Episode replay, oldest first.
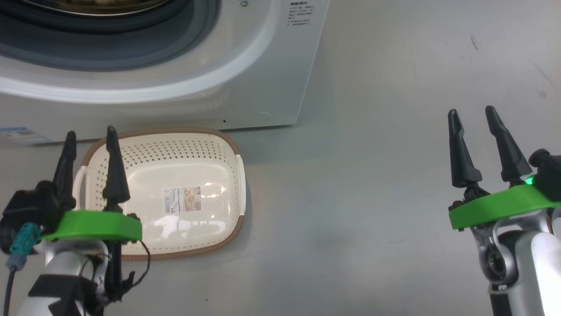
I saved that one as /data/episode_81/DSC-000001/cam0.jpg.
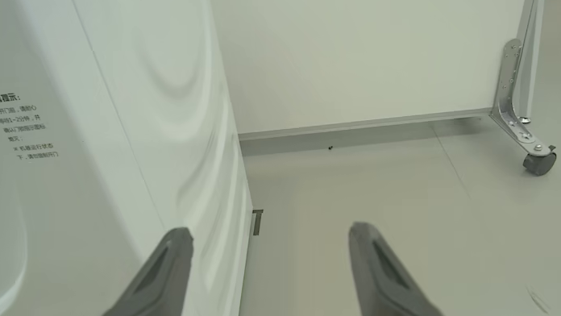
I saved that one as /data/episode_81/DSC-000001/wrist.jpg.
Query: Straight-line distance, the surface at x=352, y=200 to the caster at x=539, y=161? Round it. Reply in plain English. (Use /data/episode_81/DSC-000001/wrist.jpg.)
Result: The real-world distance between the surface at x=352, y=200 and the caster at x=539, y=161 is approximately 39 centimetres.
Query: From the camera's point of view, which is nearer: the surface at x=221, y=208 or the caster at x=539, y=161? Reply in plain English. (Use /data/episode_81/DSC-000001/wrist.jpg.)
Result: Of the surface at x=221, y=208 and the caster at x=539, y=161, the camera is closer to the surface at x=221, y=208.
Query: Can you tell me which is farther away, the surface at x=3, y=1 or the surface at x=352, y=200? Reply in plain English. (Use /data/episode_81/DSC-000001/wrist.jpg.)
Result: Given the surface at x=3, y=1 and the surface at x=352, y=200, the farther one from the lens is the surface at x=352, y=200.
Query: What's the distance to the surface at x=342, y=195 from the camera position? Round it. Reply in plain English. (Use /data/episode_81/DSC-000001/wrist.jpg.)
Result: The z-distance from the camera to the surface at x=342, y=195 is 85 centimetres.
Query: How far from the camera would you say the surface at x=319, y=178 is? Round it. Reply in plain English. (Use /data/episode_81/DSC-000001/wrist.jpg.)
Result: The surface at x=319, y=178 appears at a camera distance of 92 centimetres.
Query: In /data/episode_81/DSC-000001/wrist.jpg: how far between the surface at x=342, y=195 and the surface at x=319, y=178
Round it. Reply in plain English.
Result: The Euclidean distance from the surface at x=342, y=195 to the surface at x=319, y=178 measures 8 centimetres.
